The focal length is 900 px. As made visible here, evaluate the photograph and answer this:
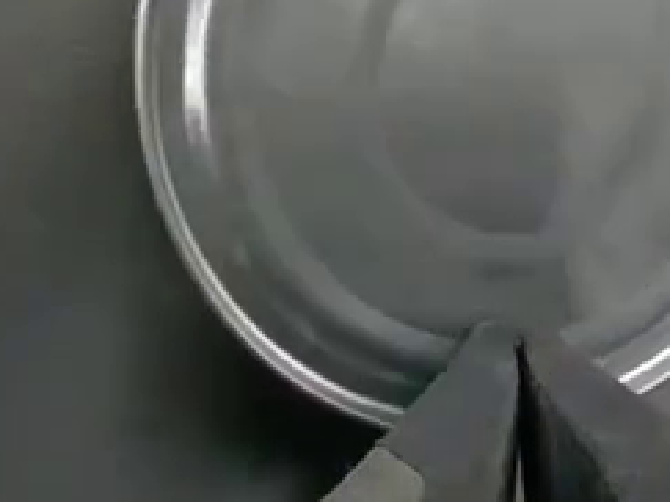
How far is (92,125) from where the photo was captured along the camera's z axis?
13.6 centimetres

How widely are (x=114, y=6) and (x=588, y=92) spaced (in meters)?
0.08

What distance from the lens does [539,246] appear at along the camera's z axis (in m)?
0.11

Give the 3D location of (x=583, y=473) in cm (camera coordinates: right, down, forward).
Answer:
(2.1, 1.8, 7.3)

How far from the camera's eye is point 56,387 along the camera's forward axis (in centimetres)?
12.1

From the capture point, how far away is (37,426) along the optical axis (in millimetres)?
119

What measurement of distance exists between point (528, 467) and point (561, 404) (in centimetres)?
1.1

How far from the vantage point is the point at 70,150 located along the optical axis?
0.13 meters

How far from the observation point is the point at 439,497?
0.07m

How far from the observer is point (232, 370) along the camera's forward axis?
0.12 meters

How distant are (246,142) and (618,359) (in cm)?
5.4

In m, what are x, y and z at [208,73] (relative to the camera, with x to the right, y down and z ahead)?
(-0.015, -0.021, 0.106)

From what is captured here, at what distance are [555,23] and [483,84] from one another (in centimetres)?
1.2

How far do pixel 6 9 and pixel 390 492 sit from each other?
0.351ft

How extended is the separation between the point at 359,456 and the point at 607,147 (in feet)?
0.17

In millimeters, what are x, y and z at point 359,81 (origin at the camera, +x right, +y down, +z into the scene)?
(3, -20, 108)

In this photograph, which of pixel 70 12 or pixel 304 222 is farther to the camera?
pixel 70 12

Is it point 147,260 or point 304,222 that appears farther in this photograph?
point 147,260

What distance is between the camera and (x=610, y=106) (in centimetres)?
11.0

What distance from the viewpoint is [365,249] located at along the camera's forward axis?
0.11 meters

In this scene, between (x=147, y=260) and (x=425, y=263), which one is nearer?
(x=425, y=263)
